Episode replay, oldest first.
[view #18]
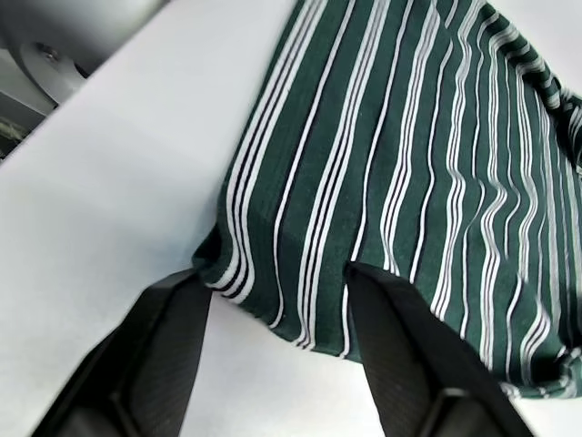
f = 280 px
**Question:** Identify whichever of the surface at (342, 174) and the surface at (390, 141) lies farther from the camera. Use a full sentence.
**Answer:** Given the surface at (342, 174) and the surface at (390, 141), the farther one from the lens is the surface at (390, 141).

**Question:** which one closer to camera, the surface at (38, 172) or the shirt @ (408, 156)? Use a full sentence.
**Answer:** Checking the surface at (38, 172) against the shirt @ (408, 156), the one with less depth is the surface at (38, 172).

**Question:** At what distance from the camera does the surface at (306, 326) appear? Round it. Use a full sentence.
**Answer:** The surface at (306, 326) appears at a camera distance of 12cm.

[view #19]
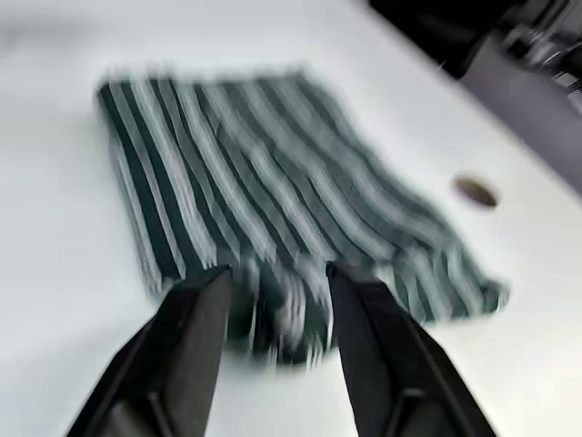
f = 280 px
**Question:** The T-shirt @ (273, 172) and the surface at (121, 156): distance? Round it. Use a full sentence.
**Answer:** The straight-line distance between the T-shirt @ (273, 172) and the surface at (121, 156) is 11cm.

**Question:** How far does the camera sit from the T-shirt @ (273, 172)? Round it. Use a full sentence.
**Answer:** The distance between the lens and the T-shirt @ (273, 172) is 22cm.

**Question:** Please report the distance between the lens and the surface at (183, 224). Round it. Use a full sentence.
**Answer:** From the lens, the surface at (183, 224) is about 18cm away.

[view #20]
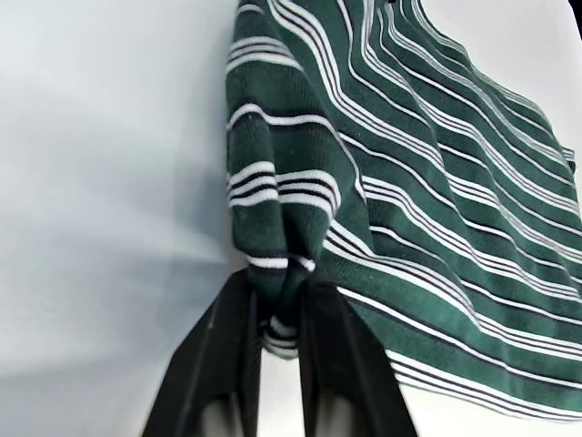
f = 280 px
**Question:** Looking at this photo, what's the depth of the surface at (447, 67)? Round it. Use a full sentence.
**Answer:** The camera is separated from the surface at (447, 67) by 20cm.

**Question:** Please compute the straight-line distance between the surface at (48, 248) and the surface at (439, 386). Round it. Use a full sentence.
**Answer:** Between the surface at (48, 248) and the surface at (439, 386), the distance is 16cm.

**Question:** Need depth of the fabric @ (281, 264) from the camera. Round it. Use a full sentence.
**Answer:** The distance between the lens and the fabric @ (281, 264) is 8cm.

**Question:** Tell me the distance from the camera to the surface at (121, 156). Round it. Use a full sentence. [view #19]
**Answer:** Judging by eye, the surface at (121, 156) is 20cm from the camera.

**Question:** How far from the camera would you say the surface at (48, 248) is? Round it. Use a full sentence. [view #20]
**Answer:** Looking through the camera, the surface at (48, 248) is about 9cm away.

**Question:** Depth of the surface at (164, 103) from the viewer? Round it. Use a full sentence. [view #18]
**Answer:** The surface at (164, 103) appears at a camera distance of 11cm.

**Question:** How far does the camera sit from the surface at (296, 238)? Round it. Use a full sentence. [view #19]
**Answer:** Relative to the camera, the surface at (296, 238) sits at a depth of 19cm.

